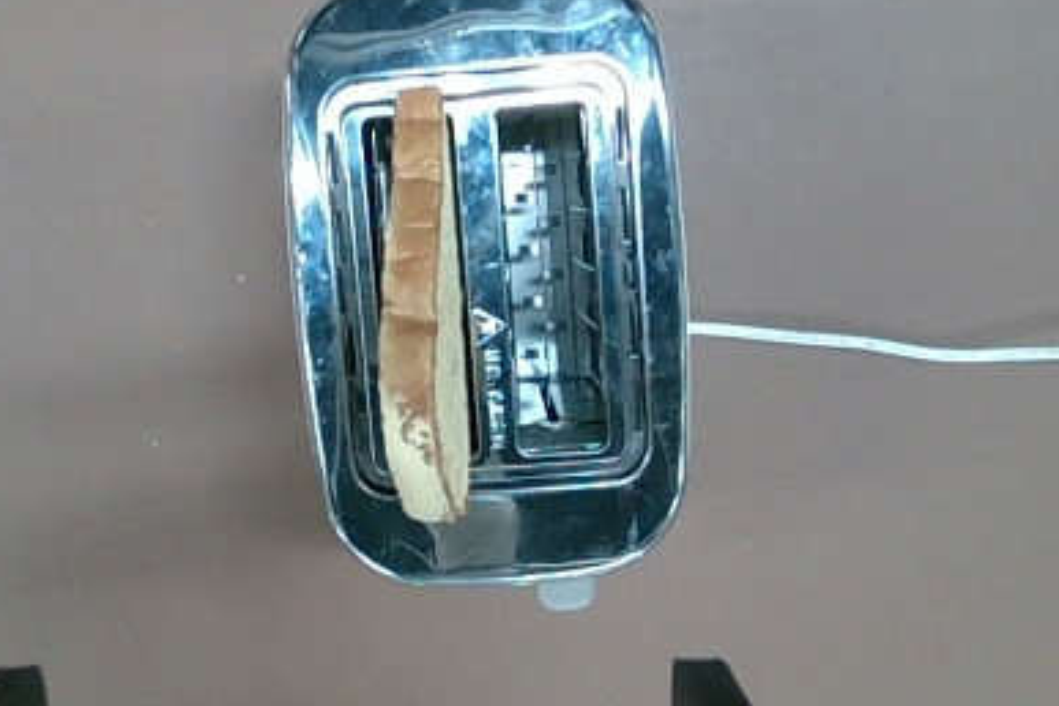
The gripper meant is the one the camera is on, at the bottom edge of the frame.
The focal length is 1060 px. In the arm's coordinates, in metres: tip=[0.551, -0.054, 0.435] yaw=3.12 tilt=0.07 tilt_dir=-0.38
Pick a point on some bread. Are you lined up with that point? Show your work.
Bread: at (420, 348)
Where the gripper would land: (430, 435)
Error right in the picture ~ -0.003 m
Error up in the picture ~ 0.028 m
Picture right, in the arm's axes = (cos(yaw), sin(yaw)) = (cos(3.12), sin(3.12)) = (-1.000, 0.022)
Picture up, in the arm's axes = (-sin(yaw), cos(yaw)) = (-0.022, -1.000)
Move = error right * picture right + error up * picture up = -0.003 * (-1.000, 0.022) + 0.028 * (-0.022, -1.000) = (0.002, -0.028) m
Goal = tip + move = (0.551, -0.054) + (0.002, -0.028) = (0.553, -0.082) m
Distance to move = sqrt(0.002**2 + (-0.028)**2) = 0.028 m
Lined up (within 0.02 m)? 0.028 >= 0.02, so no
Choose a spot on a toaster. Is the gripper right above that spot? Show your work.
Toaster: at (543, 53)
Where the gripper would land: (430, 435)
Error right in the picture ~ 0.040 m
Error up in the picture ~ 0.130 m
Picture right, in the arm's axes = (cos(yaw), sin(yaw)) = (cos(3.12), sin(3.12)) = (-1.000, 0.022)
Picture up, in the arm's axes = (-sin(yaw), cos(yaw)) = (-0.022, -1.000)
Move = error right * picture right + error up * picture up = 0.040 * (-1.000, 0.022) + 0.130 * (-0.022, -1.000) = (-0.043, -0.129) m
Goal = tip + move = (0.551, -0.054) + (-0.043, -0.129) = (0.508, -0.183) m
Distance to move = sqrt((-0.043)**2 + (-0.129)**2) = 0.136 m
Lined up (within 0.02 m)? 0.136 >= 0.02, so no
